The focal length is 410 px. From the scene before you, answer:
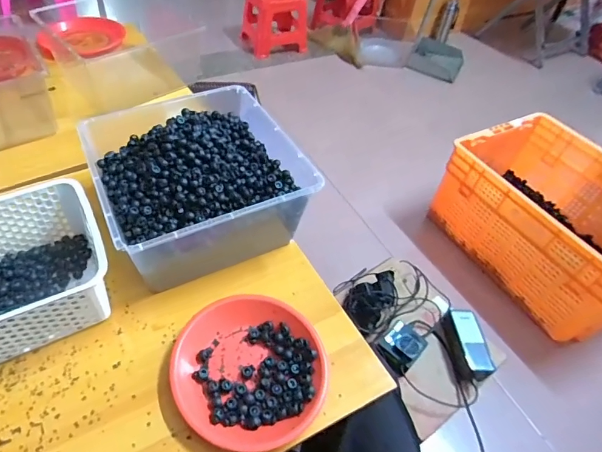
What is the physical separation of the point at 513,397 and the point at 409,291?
0.407 meters

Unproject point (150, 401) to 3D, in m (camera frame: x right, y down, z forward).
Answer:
(-0.191, 0.220, 0.499)

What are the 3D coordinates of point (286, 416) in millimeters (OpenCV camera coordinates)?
(-20, 228, 499)

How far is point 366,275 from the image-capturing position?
963 millimetres

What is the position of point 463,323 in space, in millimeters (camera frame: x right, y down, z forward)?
(328, 199, 900)

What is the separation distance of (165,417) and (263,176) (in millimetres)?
366

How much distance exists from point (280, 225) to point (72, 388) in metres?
0.357

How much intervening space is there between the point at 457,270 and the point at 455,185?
1.018 feet

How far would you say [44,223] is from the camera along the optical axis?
0.591 metres

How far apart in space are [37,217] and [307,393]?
0.467 meters

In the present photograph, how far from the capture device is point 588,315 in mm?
1141

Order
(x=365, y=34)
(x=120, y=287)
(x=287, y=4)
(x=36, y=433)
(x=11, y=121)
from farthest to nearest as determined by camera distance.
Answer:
(x=365, y=34) > (x=287, y=4) > (x=11, y=121) > (x=120, y=287) > (x=36, y=433)

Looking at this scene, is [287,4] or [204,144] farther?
[287,4]

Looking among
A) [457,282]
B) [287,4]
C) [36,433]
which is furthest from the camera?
[287,4]

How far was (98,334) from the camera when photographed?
0.541 m

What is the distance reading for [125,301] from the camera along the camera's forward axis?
0.582 m

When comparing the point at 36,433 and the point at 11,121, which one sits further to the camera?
the point at 11,121

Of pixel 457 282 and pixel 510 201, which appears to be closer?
pixel 510 201

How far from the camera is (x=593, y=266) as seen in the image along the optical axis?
106.3 cm

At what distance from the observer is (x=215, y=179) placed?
0.605 meters

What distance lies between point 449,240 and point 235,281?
98.0 centimetres

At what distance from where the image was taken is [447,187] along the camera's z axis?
134.6 cm

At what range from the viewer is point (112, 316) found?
56.5cm
